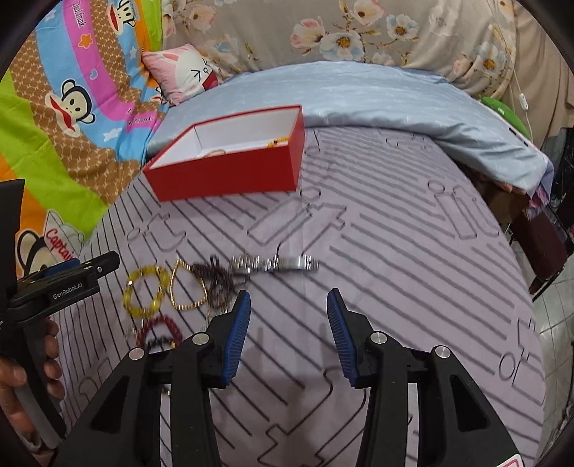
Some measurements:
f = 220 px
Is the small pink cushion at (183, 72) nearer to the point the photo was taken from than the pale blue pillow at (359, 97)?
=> No
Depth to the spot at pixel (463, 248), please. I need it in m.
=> 0.182
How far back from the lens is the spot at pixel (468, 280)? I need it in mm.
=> 160
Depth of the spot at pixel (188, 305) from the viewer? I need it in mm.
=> 192
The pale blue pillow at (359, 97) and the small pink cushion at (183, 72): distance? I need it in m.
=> 0.801
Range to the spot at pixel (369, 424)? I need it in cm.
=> 4.4
